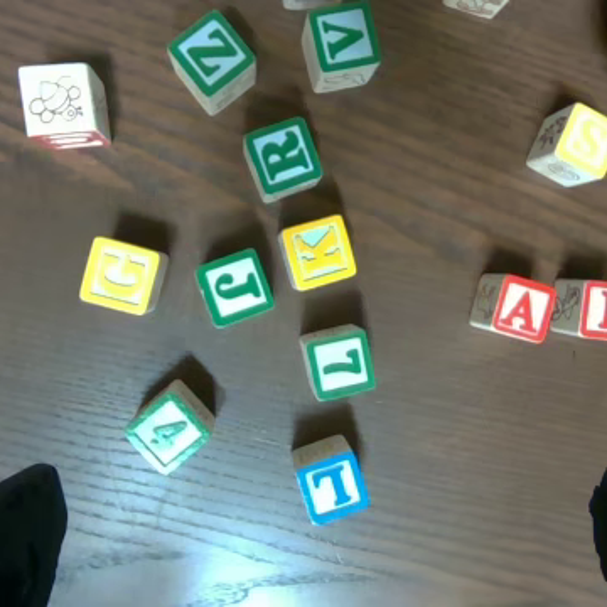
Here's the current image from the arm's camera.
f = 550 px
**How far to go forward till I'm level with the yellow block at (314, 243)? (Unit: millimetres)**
approx. 174 mm

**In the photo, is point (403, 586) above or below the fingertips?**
below

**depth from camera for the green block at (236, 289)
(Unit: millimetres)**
approx. 255 mm

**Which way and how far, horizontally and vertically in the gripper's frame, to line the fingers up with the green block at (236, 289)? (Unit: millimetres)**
left by 40 mm, then down by 34 mm

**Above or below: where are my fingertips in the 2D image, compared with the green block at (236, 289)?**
below

